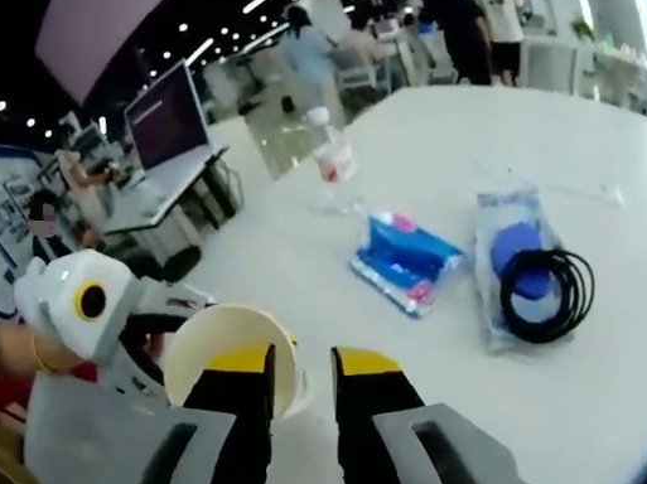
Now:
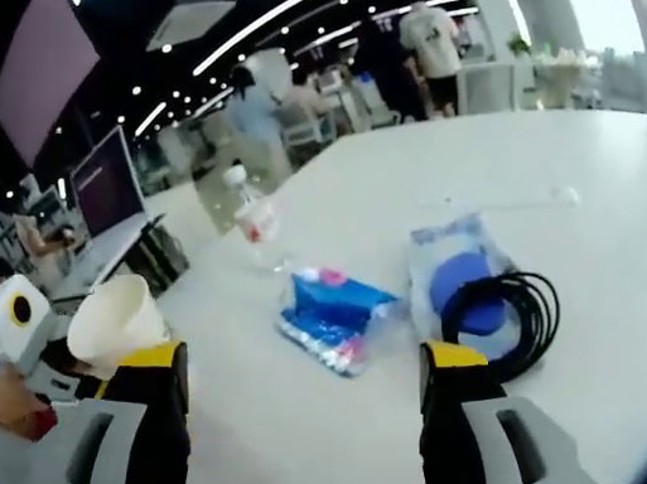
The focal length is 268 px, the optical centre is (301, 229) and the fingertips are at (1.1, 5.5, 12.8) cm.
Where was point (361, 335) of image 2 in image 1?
[431, 282]
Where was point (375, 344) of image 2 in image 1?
[442, 292]
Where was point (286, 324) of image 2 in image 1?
[360, 263]
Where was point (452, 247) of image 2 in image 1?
[512, 216]
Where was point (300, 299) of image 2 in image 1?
[375, 241]
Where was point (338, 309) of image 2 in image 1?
[412, 254]
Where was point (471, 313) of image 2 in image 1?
[522, 278]
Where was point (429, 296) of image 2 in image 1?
[490, 256]
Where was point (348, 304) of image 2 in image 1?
[423, 251]
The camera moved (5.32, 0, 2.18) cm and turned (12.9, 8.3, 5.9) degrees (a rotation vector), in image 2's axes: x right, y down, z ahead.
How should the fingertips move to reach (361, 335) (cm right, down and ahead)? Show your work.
Match in image 1: (431, 282)
Lens distortion: too large to triangulate
Depth by eye ≈ 24.9 cm
Right of the camera ≈ 6.0 cm
Down from the camera ≈ 10.7 cm
Offset = (right, down, depth) - fingertips = (6.0, 10.7, 24.9) - (1.1, 5.5, 12.8) = (4.9, 5.2, 12.1) cm
Is that point where the fingertips would close? no
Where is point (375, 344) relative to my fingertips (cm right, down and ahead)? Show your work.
Match in image 1: (442, 292)
Lens distortion: too large to triangulate
Depth by eye ≈ 24.2 cm
Right of the camera ≈ 7.4 cm
Down from the camera ≈ 11.5 cm
Offset = (right, down, depth) - fingertips = (7.4, 11.5, 24.2) - (1.1, 5.5, 12.8) = (6.3, 6.0, 11.4) cm
Is that point where the fingertips would close? no
